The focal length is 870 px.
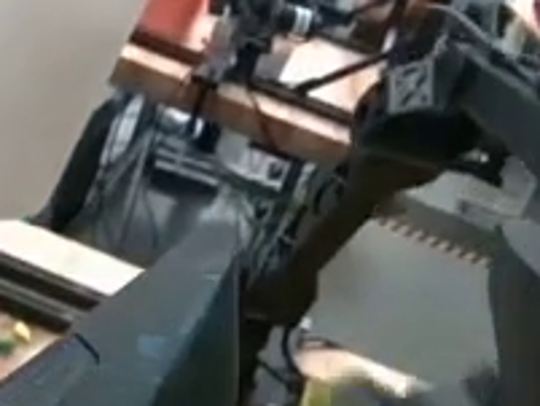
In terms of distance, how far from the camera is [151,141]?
9.775ft

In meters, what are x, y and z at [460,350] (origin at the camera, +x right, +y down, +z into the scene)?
(0.663, 0.507, 3.068)

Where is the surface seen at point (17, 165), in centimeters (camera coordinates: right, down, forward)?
(-20.0, -3.1, 69.4)

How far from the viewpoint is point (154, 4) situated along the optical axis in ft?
6.913

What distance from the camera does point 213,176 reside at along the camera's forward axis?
2.994 meters

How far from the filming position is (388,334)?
2.987 meters

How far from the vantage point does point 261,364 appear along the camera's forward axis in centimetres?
88.2

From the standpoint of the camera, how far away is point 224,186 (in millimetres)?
3055

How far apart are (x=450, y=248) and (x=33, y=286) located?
3.081 m

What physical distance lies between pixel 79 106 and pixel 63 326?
0.937 ft

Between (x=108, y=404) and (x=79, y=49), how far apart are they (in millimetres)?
621

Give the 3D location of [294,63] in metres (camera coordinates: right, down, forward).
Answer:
(0.059, -0.340, 2.089)

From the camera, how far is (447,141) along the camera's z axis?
0.634 meters

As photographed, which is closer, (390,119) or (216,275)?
(216,275)

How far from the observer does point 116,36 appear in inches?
26.63

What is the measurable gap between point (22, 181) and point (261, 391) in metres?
0.328

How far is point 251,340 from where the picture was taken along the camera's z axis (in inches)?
34.38

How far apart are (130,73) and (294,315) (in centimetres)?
112.5

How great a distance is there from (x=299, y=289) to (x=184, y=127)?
2358 millimetres
